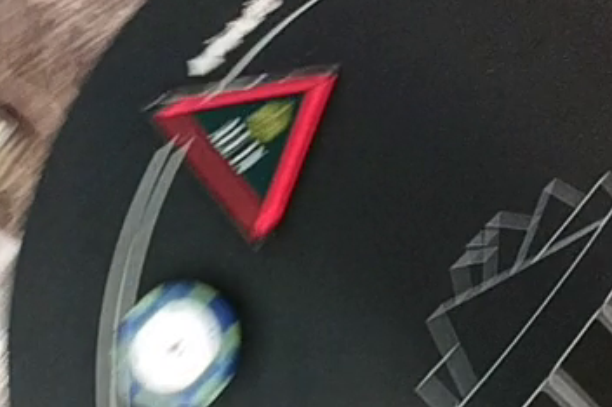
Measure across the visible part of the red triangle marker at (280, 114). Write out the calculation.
Real size ≈ 6.5 cm
Opposite edges: (201, 179), (333, 71)
Size in the image = √((333 − 201)² + (179 − 71)²) = 171 px
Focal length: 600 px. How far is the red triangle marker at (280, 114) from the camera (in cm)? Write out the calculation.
Distance = focal length × real size / size in the image = 600 × 6.5 / 171 = 22.8 cm
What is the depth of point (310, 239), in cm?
21.7
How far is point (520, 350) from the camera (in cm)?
20.8
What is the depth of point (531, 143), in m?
0.21
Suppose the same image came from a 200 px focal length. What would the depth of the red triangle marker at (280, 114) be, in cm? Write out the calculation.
Distance = focal length × real size / size in the image = 200 × 6.5 / 171 = 7.6 cm
